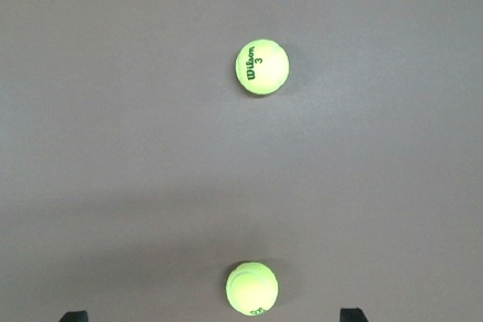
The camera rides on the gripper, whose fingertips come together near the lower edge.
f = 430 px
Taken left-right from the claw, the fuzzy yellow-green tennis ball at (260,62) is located 0.04 meters right.
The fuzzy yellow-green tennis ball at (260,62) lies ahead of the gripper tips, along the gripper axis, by 0.37 meters.
